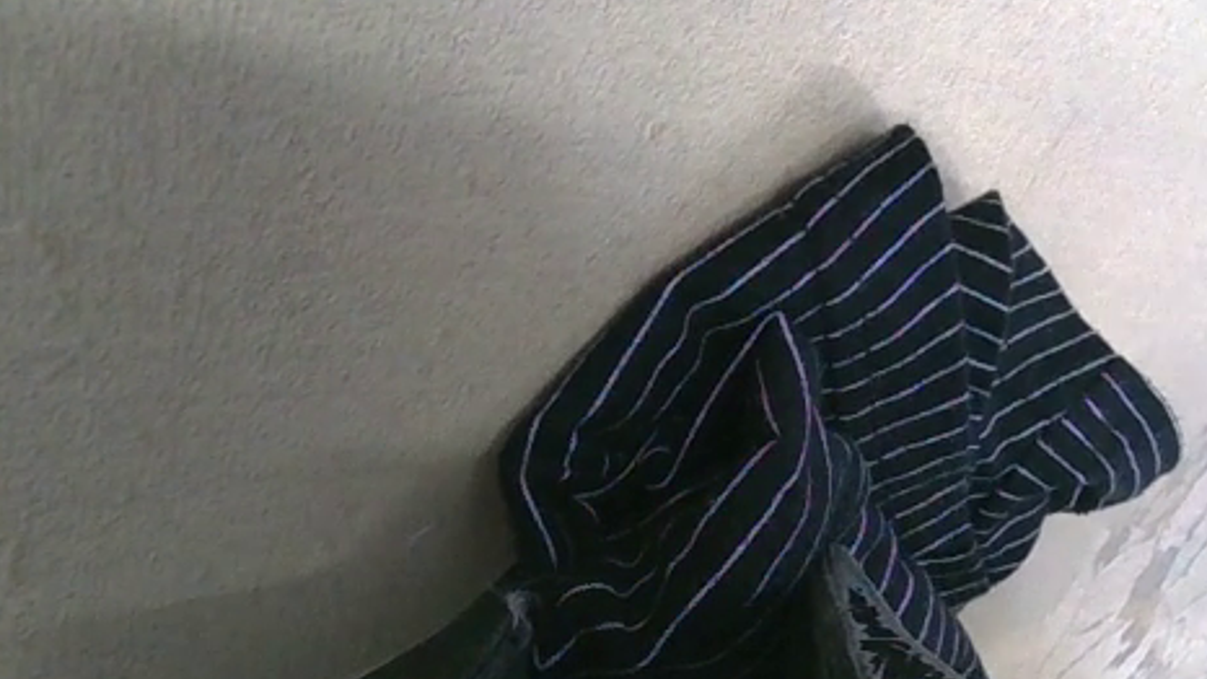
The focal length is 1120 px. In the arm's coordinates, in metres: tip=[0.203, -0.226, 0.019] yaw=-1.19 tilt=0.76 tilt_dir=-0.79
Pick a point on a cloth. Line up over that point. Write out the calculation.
Cloth: at (856, 390)
Where the gripper would land: (696, 569)
Gap right in the picture ≈ 0.033 m
Gap up in the picture ≈ 0.013 m
Picture right, in the arm's axes = (cos(yaw), sin(yaw)) = (cos(-1.19), sin(-1.19)) = (0.372, -0.928)
Picture up, in the arm's axes = (-sin(yaw), cos(yaw)) = (0.928, 0.372)
Move = gap right × picture right + gap up × picture up = 0.033 × (0.372, -0.928) + 0.013 × (0.928, 0.372) = (0.024, -0.026) m
Goal = tip + move = (0.203, -0.226) + (0.024, -0.026) = (0.227, -0.252) m
Length of the move = √(0.024² + (-0.026)²) = 0.035 m
Lined up to begin with (within 0.02 m)? 0.035 ≥ 0.02, so no
